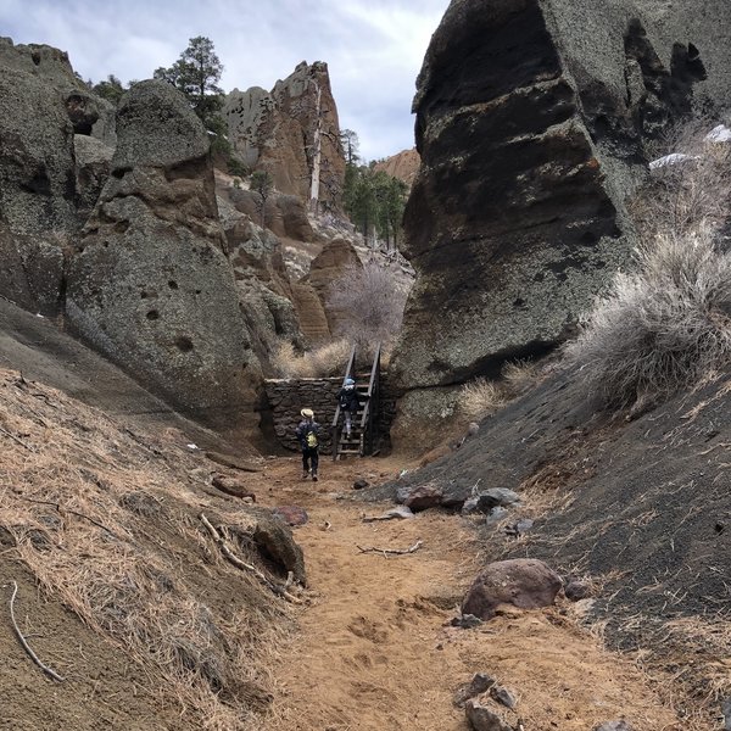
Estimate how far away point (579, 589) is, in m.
3.955
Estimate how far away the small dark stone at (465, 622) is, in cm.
394.1
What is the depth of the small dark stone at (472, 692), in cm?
306.6
